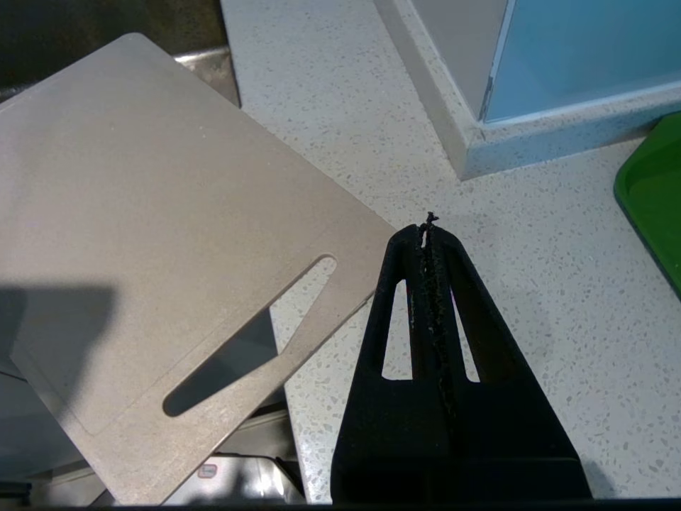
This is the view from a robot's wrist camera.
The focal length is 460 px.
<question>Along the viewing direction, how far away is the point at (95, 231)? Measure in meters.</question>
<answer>0.366 m</answer>
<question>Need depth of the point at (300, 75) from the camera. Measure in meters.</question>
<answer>0.433 m</answer>
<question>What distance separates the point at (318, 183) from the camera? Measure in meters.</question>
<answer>0.370 m</answer>
